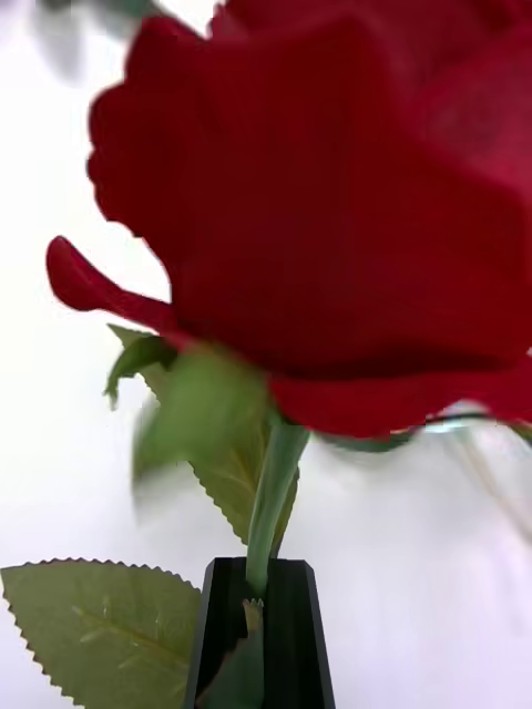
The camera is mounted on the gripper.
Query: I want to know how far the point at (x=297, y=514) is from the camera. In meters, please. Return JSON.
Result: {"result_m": 0.288}
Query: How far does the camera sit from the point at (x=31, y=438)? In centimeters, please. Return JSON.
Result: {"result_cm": 22.6}
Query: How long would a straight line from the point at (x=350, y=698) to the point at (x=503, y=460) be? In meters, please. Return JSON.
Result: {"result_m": 0.239}
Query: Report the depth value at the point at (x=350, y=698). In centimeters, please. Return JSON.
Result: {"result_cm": 28.0}
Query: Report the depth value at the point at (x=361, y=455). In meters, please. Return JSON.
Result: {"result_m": 0.323}
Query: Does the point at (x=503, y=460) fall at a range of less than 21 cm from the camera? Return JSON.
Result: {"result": false}
